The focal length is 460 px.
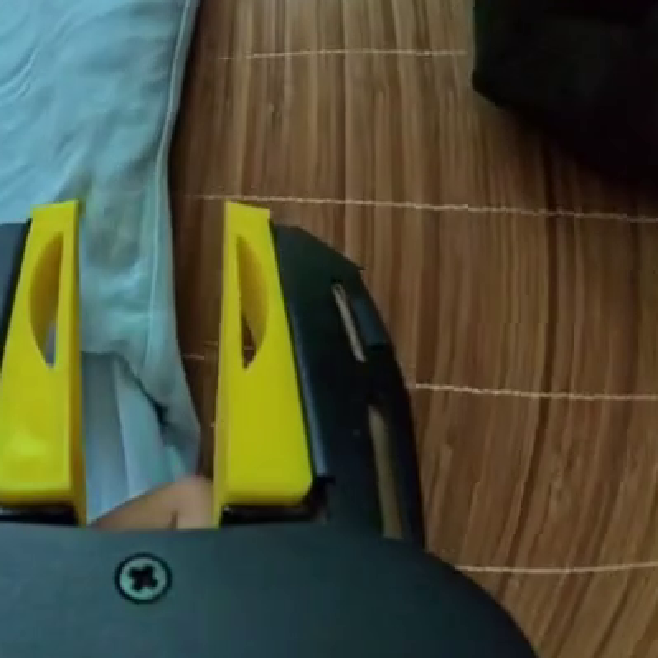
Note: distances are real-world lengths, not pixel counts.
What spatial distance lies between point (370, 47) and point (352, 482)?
0.544 feet

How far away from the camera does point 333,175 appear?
0.170m

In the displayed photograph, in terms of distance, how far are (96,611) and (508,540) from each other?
0.158 metres

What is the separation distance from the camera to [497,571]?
0.164 m

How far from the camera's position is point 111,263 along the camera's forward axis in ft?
0.504

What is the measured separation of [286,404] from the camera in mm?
77

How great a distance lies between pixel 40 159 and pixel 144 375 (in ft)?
0.350

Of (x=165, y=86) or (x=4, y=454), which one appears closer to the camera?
(x=4, y=454)

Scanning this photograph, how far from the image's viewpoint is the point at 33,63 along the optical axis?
0.534ft

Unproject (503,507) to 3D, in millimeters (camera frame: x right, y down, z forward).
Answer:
(67, 65, 165)

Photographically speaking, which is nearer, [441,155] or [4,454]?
[4,454]

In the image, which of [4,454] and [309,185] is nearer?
[4,454]

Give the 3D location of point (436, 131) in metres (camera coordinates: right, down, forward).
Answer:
(0.044, -0.071, 0.168)

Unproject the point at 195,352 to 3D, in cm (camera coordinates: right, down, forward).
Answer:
(-5.0, 1.0, 17.3)

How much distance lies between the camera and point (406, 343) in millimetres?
168

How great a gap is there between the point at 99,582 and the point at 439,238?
151 mm

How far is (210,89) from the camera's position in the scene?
0.172 m

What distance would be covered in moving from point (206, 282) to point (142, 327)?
0.111 feet

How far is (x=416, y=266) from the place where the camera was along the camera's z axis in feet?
0.550

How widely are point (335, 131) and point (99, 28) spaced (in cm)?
12.1

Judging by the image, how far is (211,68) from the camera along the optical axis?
17.2 cm
